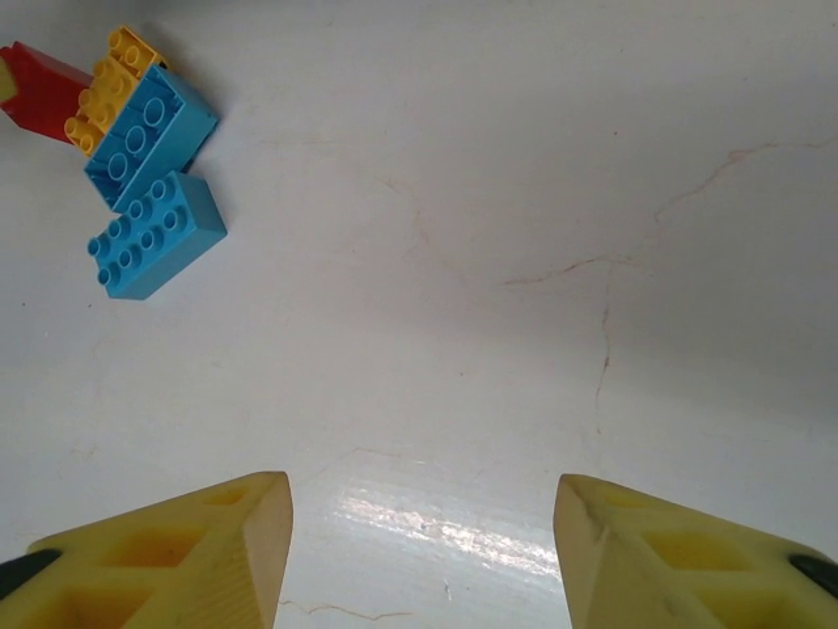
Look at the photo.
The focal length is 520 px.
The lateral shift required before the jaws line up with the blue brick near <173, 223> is 11.4cm left.
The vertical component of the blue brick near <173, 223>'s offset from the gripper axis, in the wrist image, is 0.5cm up.
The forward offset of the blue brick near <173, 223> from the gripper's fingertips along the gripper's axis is 15.7cm.
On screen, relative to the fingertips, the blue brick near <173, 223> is higher.
